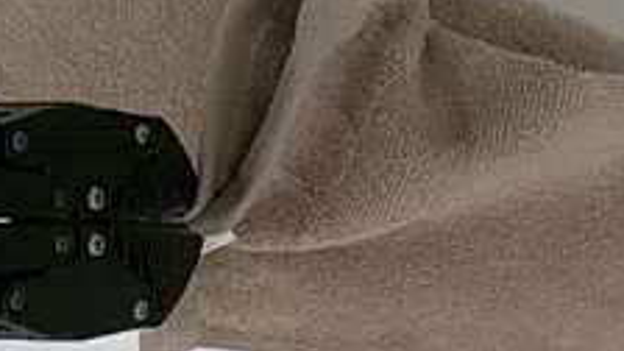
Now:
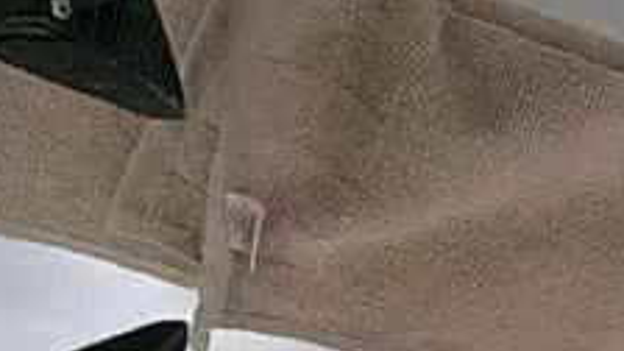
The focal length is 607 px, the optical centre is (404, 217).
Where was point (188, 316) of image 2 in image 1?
hidden
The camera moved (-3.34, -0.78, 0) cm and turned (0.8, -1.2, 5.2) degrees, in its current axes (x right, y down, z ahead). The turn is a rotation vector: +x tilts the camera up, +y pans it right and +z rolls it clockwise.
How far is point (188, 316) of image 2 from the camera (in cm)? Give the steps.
Same point in image 1: hidden, so can't triangulate
Depth by eye ~ 30.4 cm
